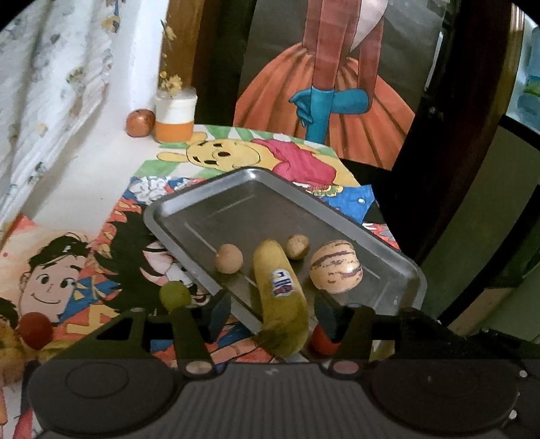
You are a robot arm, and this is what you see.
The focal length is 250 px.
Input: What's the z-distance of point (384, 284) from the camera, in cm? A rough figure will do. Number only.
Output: 26
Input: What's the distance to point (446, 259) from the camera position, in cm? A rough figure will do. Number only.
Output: 71
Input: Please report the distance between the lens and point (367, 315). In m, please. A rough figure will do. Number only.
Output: 0.09
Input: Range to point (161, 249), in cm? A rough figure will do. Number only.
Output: 24
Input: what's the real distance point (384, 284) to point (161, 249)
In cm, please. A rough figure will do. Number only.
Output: 25
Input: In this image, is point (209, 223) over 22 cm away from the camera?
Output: Yes
